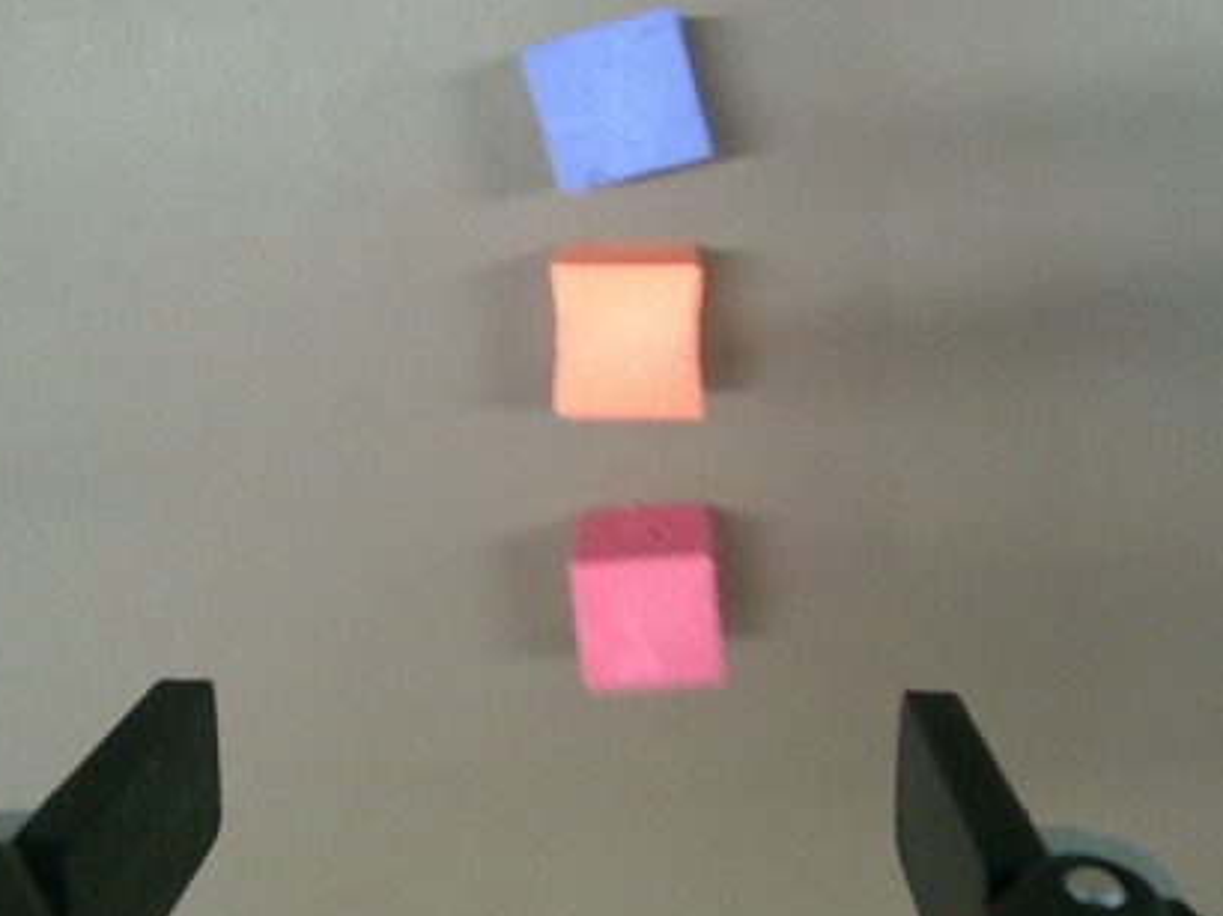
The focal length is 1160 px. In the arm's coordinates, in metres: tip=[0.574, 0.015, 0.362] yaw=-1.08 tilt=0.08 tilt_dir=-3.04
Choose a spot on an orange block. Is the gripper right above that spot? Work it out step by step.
Orange block: pixel (627, 299)
Spot straight below the gripper: (631, 344)
Gap right in the image: about -0.001 m
Gap up in the image: about 0.019 m
Image right, in the arm's axes = (cos(yaw), sin(yaw)) = (cos(-1.08), sin(-1.08)) = (0.471, -0.882)
Image up, in the arm's axes = (-sin(yaw), cos(yaw)) = (0.882, 0.471)
Move = gap right * image right + gap up * image up = -0.001 * (0.471, -0.882) + 0.019 * (0.882, 0.471) = (0.016, 0.010) m
Target = tip + move = (0.574, 0.015) + (0.016, 0.010) = (0.590, 0.025) m
Length of the move = sqrt(0.016^2 + 0.010^2) = 0.019 m
Lined up (within 0.02 m)? 0.019 < 0.02, so yes
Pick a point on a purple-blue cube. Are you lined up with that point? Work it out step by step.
Purple-blue cube: pixel (612, 85)
Spot straight below the gripper: (631, 344)
Gap right in the image: about -0.005 m
Gap up in the image: about 0.105 m
Image right, in the arm's axes = (cos(yaw), sin(yaw)) = (cos(-1.08), sin(-1.08)) = (0.471, -0.882)
Image up, in the arm's axes = (-sin(yaw), cos(yaw)) = (0.882, 0.471)
Move = gap right * image right + gap up * image up = -0.005 * (0.471, -0.882) + 0.105 * (0.882, 0.471) = (0.090, 0.054) m
Target = tip + move = (0.574, 0.015) + (0.090, 0.054) = (0.664, 0.069) m
Length of the move = sqrt(0.090^2 + 0.054^2) = 0.105 m
Lined up (within 0.02 m)? 0.105 >= 0.02, so no
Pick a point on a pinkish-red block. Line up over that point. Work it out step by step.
Pinkish-red block: pixel (645, 613)
Spot straight below the gripper: (631, 344)
Gap right in the image: about 0.004 m
Gap up in the image: about -0.115 m
Image right, in the arm's axes = (cos(yaw), sin(yaw)) = (cos(-1.08), sin(-1.08)) = (0.471, -0.882)
Image up, in the arm's axes = (-sin(yaw), cos(yaw)) = (0.882, 0.471)
Move = gap right * image right + gap up * image up = 0.004 * (0.471, -0.882) + (-0.115) * (0.882, 0.471) = (-0.100, -0.058) m
Target = tip + move = (0.574, 0.015) + (-0.100, -0.058) = (0.474, -0.043) m
Length of the move = sqrt((-0.100)^2 + (-0.058)^2) = 0.116 m
Lined up already (within 0.02 m)? 0.116 >= 0.02, so no
